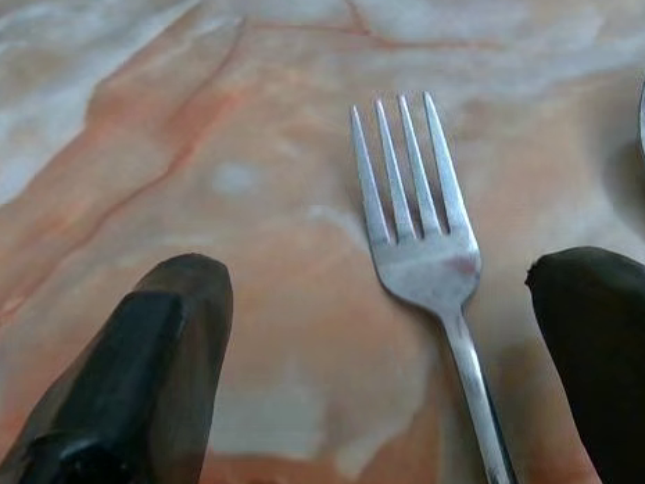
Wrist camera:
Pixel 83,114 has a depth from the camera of eighteen centimetres.
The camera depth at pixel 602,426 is eight centimetres.
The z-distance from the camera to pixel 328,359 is twelve centimetres.
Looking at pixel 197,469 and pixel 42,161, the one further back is pixel 42,161.
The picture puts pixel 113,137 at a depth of seventeen centimetres.
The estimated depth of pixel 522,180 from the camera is fourteen centimetres.
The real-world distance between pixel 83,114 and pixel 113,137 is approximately two centimetres.
